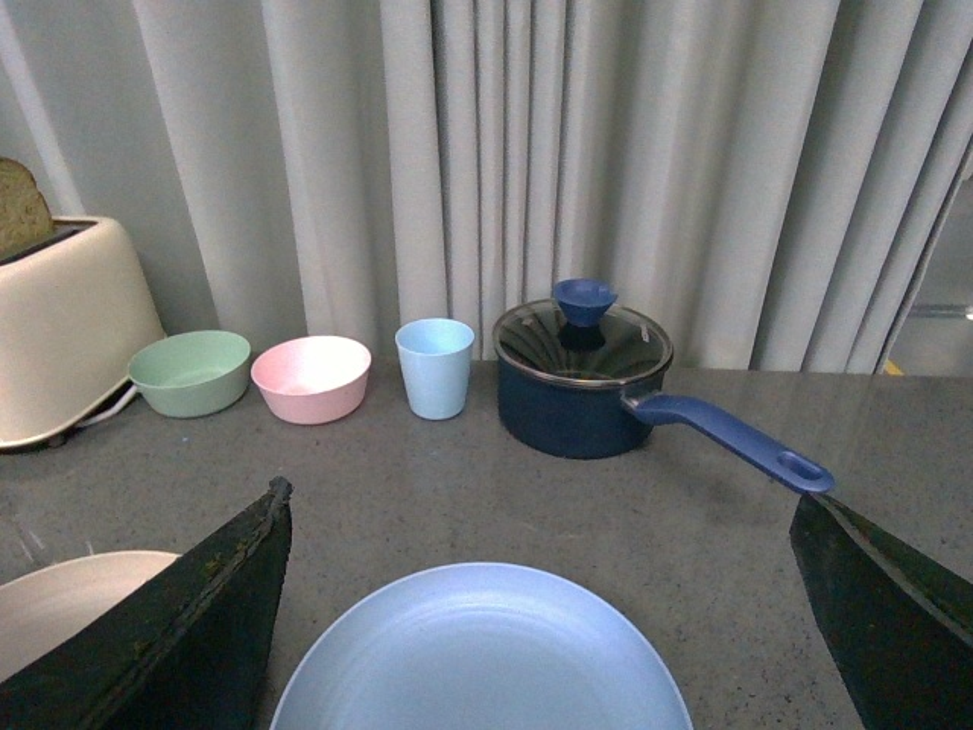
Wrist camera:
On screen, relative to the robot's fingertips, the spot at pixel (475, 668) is lower.
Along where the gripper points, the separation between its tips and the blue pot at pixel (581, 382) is 0.355 m.
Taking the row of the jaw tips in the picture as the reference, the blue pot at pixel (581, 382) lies above it.
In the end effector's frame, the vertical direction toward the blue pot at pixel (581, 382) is down.
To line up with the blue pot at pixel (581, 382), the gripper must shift right.
